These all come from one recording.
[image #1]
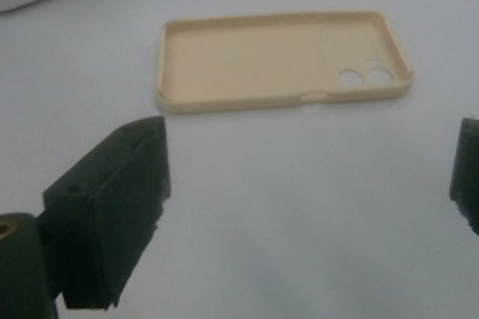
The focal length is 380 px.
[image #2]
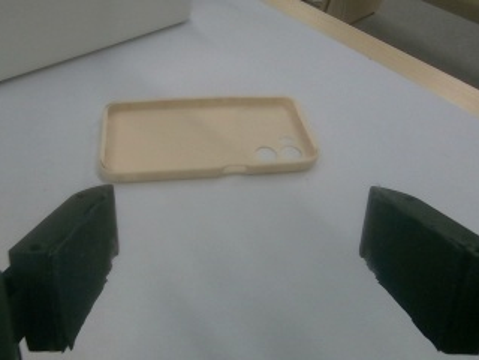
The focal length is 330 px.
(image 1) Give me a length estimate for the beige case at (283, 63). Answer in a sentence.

It comes to about 170 mm.

